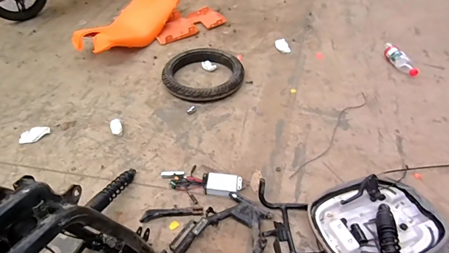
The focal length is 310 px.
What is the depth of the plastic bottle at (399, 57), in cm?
147.1
